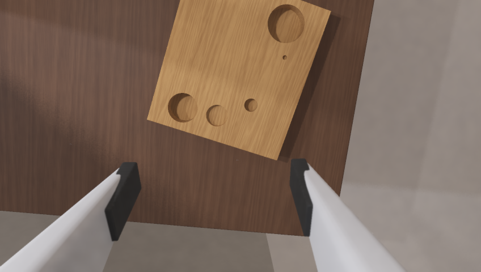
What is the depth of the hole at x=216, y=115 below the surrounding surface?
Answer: about 0.6 cm
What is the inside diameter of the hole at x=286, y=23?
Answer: about 4.0 cm
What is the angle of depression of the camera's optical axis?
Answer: about 79 degrees
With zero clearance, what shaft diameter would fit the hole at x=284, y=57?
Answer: about 0.5 cm
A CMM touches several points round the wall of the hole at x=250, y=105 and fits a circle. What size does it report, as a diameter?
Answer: about 1.5 cm
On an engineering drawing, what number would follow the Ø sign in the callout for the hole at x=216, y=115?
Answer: about 2.4 cm
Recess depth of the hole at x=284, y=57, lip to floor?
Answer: about 0.4 cm
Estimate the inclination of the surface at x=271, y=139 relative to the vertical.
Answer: about 90 degrees
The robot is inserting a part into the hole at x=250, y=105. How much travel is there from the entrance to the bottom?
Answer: about 0.9 cm
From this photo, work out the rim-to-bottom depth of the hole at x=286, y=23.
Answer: about 2.0 cm
